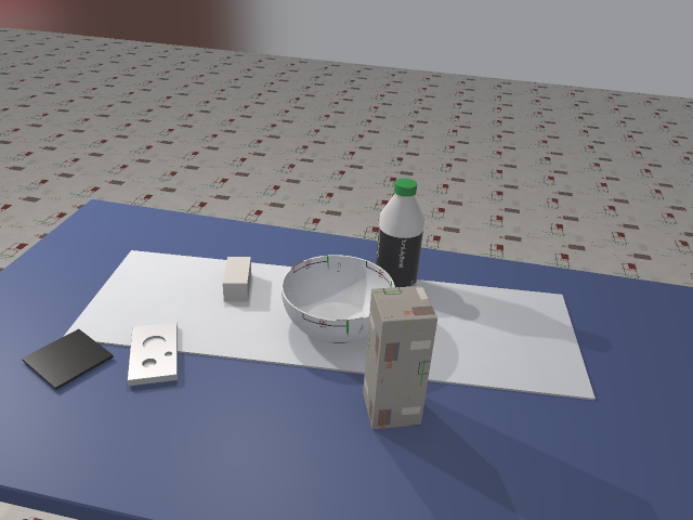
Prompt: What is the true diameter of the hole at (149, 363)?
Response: 16 mm

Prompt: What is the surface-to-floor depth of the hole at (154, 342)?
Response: 3 mm

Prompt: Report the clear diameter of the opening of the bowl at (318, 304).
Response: 142 mm

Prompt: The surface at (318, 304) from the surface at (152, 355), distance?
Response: 230 mm

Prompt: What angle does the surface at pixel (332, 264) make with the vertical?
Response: 8°

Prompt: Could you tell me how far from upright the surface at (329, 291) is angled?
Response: 42°

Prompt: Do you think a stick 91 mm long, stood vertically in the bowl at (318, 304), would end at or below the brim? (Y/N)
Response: N

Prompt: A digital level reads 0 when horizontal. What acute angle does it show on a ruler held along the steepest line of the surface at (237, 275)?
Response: 0°

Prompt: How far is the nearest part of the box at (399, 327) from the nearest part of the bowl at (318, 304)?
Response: 55 mm

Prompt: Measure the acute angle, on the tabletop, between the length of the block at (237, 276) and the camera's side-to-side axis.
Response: 87°

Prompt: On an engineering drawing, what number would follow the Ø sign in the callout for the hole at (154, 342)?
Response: 27 mm

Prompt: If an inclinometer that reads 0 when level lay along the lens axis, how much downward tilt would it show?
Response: 33°

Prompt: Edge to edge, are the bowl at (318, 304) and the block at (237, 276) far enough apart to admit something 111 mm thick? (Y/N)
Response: N

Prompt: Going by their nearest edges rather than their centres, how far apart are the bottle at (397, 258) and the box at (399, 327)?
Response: 180 mm

